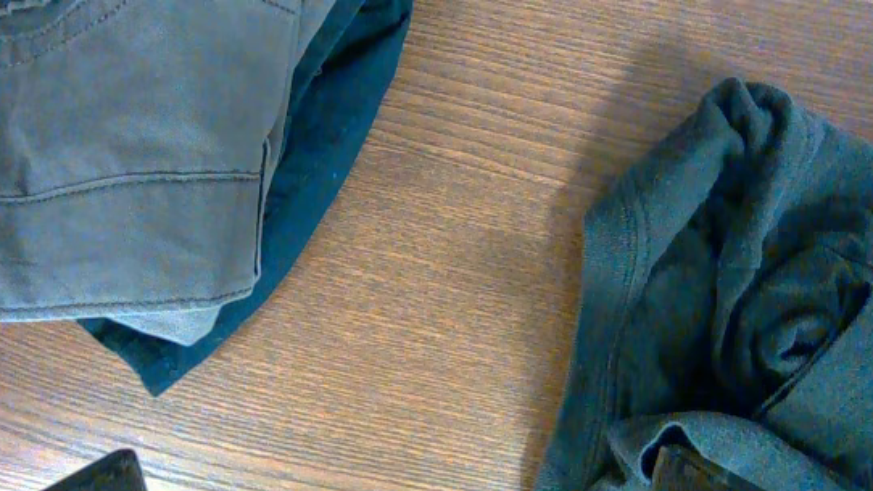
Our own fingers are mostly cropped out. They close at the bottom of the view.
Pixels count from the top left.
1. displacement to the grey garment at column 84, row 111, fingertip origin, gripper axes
8.9 cm left, 5.3 cm up and 8.3 cm forward
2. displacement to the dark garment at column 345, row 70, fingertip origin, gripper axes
2.3 cm left, 6.0 cm up and 15.9 cm forward
